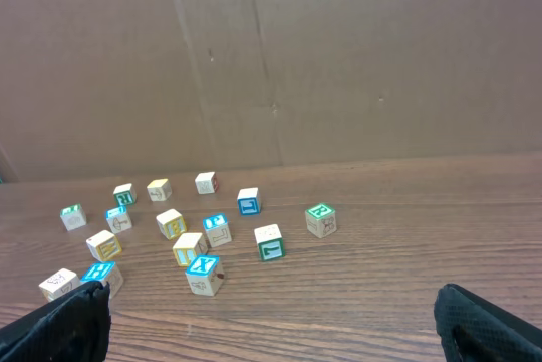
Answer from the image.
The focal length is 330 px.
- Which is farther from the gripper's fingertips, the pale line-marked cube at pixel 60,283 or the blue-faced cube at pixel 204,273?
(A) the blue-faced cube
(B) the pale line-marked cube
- (B) the pale line-marked cube
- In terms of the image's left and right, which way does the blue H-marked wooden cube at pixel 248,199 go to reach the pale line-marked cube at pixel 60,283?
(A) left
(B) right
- (A) left
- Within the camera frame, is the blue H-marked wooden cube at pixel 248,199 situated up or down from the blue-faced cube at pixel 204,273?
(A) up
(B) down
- (A) up
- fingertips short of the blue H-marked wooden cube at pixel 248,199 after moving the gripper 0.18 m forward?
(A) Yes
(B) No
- (A) Yes
